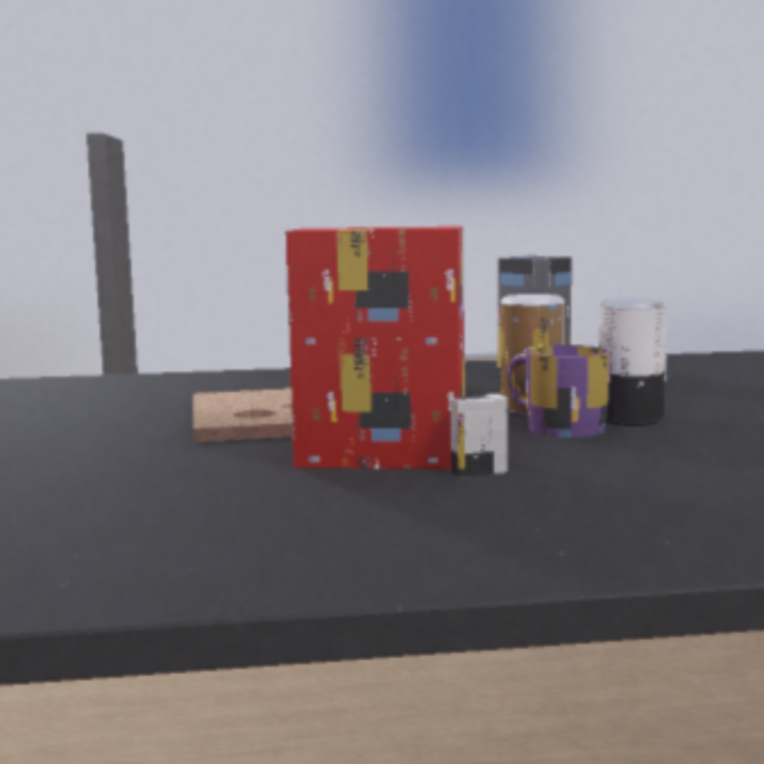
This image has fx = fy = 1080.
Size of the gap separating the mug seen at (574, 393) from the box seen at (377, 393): 9.4cm
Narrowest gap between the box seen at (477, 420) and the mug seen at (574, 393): 12.5cm
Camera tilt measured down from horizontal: 10°
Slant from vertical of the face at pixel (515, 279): 0°
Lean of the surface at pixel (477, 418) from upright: 0°
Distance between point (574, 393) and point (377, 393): 21.0cm
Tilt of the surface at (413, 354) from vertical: 0°
